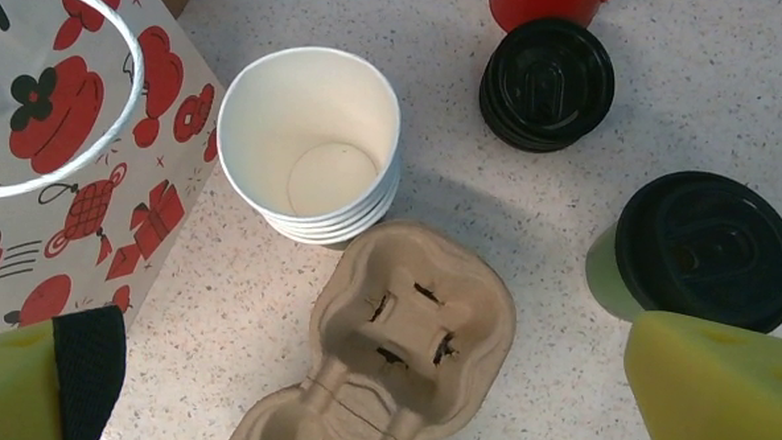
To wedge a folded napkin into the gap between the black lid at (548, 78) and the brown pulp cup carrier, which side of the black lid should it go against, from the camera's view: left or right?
left
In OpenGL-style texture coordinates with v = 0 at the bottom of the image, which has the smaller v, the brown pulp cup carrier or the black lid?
the brown pulp cup carrier
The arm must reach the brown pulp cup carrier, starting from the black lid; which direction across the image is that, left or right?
left
